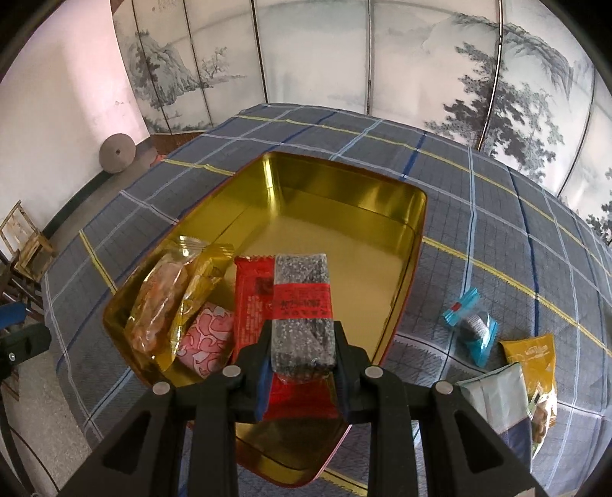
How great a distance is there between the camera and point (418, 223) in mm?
186

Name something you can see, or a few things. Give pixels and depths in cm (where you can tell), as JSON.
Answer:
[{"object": "blue plaid tablecloth", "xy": [477, 199], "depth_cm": 25.3}, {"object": "red paper band", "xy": [301, 306]}]

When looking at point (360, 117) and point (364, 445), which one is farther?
point (360, 117)

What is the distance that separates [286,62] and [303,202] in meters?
0.97

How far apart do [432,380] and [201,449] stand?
0.503 ft

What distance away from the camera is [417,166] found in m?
0.30

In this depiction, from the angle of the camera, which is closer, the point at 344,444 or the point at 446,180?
the point at 344,444

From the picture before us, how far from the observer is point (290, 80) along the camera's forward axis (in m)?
0.83

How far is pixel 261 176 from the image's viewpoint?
0.24 meters

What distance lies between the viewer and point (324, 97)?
2.787 feet

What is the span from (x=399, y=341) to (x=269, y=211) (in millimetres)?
183

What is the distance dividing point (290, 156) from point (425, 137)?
1.091 feet

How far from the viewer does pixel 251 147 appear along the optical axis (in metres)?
0.36

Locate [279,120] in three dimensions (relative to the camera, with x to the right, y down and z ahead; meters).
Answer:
(-0.047, -0.311, 0.438)

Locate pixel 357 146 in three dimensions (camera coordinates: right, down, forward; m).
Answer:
(0.090, -0.189, 0.337)

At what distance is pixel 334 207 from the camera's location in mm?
242

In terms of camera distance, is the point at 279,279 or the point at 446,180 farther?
the point at 446,180

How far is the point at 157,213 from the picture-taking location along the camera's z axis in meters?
0.27
